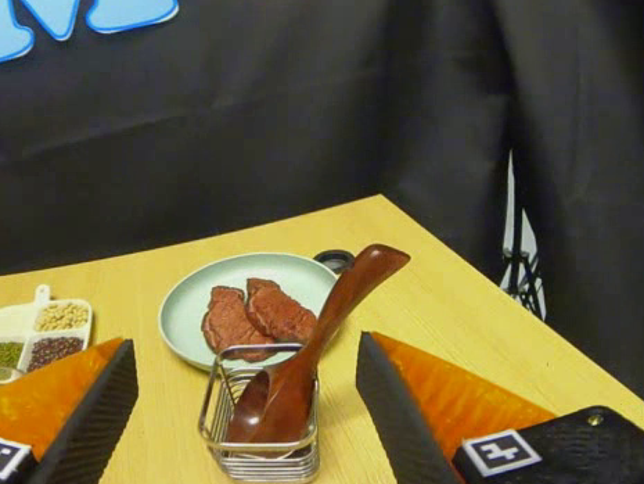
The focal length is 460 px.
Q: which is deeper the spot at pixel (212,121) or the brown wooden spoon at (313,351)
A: spot at pixel (212,121)
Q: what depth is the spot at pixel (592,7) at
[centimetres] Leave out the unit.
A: 50.9
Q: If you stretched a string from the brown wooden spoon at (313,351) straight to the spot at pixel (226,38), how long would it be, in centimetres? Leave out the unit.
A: 54.2
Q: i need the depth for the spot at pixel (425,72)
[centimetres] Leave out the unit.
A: 70.9
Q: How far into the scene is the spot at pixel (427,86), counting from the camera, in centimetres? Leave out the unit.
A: 71.8
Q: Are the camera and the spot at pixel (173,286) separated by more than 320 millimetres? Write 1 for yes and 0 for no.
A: 1
